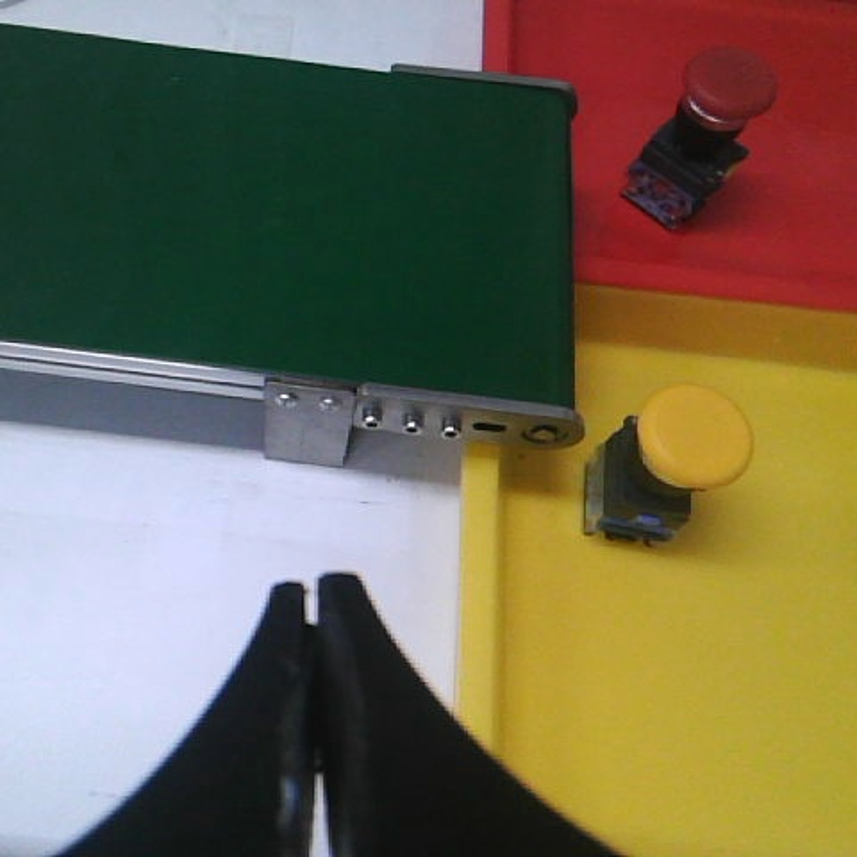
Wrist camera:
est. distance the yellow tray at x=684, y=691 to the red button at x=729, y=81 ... 245 millimetres
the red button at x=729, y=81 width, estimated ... 37 millimetres
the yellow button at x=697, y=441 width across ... 37 millimetres
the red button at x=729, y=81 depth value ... 366 millimetres
